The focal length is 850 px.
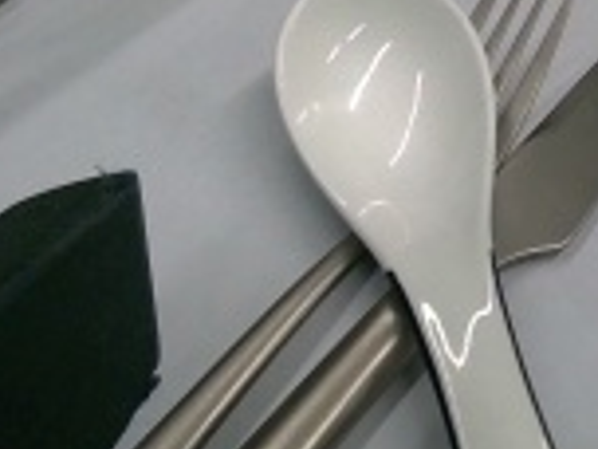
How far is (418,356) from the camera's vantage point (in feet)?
0.496

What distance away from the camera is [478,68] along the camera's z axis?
0.555 feet

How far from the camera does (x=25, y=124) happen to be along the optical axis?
0.630ft

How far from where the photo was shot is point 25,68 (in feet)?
0.662

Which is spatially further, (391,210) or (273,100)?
(273,100)

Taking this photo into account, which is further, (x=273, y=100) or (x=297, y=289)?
(x=273, y=100)

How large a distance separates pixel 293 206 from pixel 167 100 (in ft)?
0.135

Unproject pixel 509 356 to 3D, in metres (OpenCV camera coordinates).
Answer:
(0.034, 0.021, 0.135)

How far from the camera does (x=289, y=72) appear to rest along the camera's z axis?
0.554 feet

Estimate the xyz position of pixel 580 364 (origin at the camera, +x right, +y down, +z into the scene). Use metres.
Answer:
(0.050, 0.025, 0.147)

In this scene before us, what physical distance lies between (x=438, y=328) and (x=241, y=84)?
8.2 cm

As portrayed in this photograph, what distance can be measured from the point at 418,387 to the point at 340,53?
0.068 meters

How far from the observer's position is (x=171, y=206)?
0.576 feet

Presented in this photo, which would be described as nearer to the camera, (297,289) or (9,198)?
(297,289)

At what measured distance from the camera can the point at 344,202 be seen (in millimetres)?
157

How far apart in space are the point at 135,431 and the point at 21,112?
3.13 inches

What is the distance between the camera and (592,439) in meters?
0.139

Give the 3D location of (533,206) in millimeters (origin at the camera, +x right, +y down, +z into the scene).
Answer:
(46, -3, 164)

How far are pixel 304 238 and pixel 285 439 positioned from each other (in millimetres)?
42

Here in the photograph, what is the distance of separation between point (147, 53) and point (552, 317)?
10.9 cm

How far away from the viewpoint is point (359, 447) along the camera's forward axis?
0.143 m
